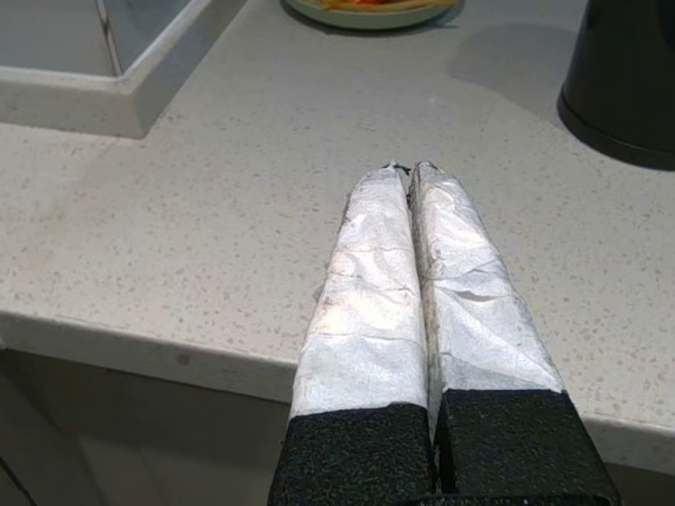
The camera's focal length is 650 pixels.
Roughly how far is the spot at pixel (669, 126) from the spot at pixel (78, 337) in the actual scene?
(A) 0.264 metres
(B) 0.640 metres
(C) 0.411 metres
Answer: C
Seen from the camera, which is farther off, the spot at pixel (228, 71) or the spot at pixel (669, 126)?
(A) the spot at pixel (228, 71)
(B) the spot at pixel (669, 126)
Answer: A
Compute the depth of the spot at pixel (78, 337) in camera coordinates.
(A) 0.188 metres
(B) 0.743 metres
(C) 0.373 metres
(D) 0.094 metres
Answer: C
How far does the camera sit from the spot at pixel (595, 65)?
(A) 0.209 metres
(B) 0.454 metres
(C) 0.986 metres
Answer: B
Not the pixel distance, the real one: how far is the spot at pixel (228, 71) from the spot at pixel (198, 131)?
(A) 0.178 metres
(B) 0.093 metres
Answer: B
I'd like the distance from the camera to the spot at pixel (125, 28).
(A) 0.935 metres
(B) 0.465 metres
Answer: B
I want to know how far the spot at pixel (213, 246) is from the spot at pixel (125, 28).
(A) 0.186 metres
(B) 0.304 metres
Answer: A
